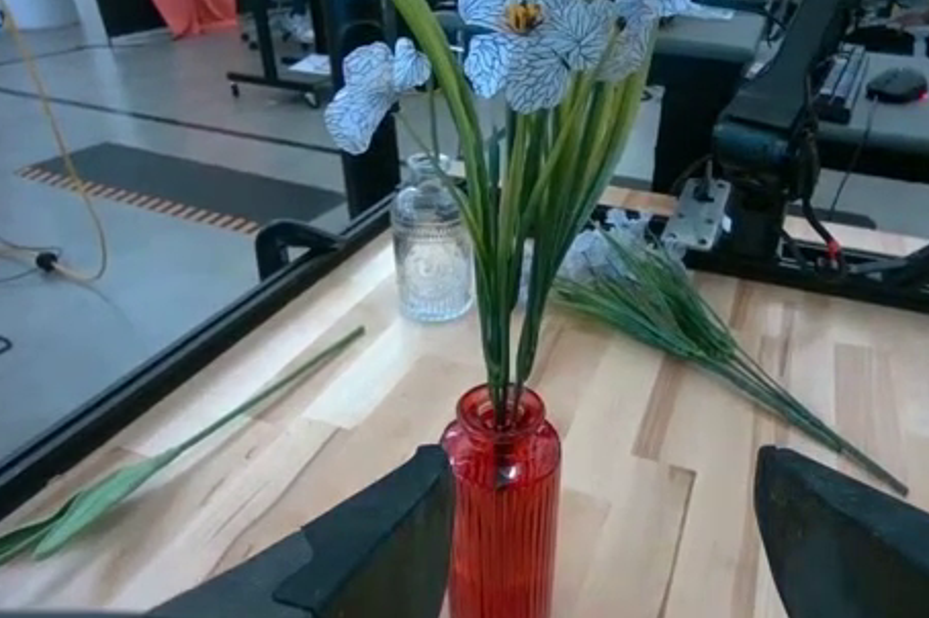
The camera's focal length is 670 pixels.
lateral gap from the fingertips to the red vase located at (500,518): 0.03 metres to the left.
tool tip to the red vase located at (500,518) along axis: 0.13 metres.
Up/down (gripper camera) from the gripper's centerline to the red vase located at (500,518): Down.
